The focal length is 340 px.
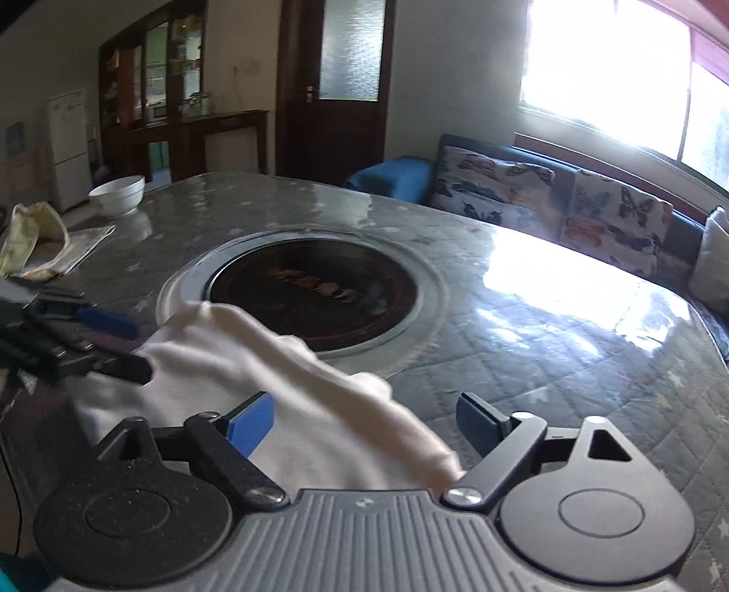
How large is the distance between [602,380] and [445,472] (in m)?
0.216

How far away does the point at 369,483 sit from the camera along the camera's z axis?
0.542 feet

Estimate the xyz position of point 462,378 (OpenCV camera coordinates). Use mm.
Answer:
(81, 51, 270)

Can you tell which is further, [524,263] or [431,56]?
[431,56]

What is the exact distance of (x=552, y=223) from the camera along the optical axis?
155.5 centimetres

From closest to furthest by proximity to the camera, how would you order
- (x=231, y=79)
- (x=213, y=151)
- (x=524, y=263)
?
(x=524, y=263), (x=231, y=79), (x=213, y=151)

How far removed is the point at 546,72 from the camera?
1756 millimetres

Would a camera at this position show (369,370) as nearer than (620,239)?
Yes

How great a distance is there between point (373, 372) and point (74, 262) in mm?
493

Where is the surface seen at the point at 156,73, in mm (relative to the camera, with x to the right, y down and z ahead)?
(-2596, -3035, 2820)

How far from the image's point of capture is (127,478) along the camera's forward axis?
52mm

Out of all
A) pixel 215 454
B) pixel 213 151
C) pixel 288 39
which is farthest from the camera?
pixel 213 151

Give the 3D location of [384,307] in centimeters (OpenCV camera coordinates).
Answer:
(2.1, -0.8, 34.6)

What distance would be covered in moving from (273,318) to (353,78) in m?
2.433

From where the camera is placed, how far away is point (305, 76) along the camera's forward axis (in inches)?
81.53

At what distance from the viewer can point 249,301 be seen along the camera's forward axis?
343 millimetres

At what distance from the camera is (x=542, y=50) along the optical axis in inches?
65.09

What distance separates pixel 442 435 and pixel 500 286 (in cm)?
24.0

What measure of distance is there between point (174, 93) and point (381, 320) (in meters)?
3.541

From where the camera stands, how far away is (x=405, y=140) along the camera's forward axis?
6.129 feet

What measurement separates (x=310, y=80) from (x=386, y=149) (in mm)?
920

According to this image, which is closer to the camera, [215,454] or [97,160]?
[215,454]

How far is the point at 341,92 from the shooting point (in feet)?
6.970
